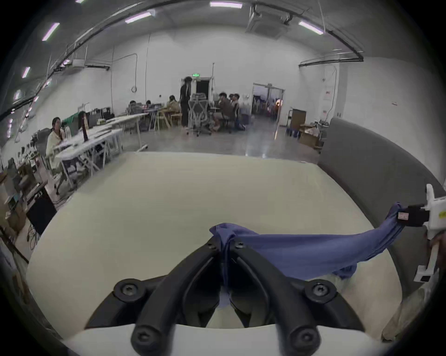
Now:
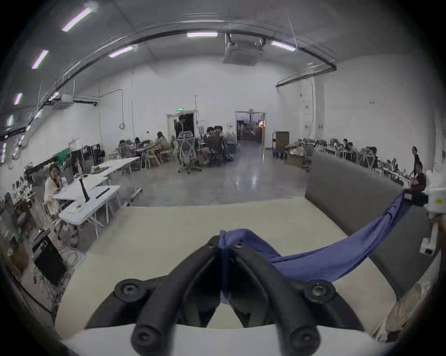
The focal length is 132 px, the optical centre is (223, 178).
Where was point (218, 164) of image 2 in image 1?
[229, 131]
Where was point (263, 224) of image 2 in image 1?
[271, 177]
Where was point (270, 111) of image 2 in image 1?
[290, 89]
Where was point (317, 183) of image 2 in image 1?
[332, 150]
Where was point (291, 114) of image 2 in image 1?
[310, 96]
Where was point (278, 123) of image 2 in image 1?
[296, 103]
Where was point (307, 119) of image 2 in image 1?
[327, 104]
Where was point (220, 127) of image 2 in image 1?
[236, 95]
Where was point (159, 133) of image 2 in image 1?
[172, 96]
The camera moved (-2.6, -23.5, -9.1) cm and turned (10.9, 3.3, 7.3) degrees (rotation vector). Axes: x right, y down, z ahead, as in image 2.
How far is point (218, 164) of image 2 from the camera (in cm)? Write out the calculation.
In image 1: (229, 131)
Lens distortion: small
Without the rotation = (229, 131) rotated by (-10.9, -3.3, -7.3) degrees = (217, 158)
Parallax in y = 158 − 164 = -6 px, too small to triangulate
Depth ≈ 451.9 cm
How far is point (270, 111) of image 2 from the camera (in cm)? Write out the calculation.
In image 1: (290, 89)
Lens distortion: too large to triangulate
Depth ≈ 644.9 cm
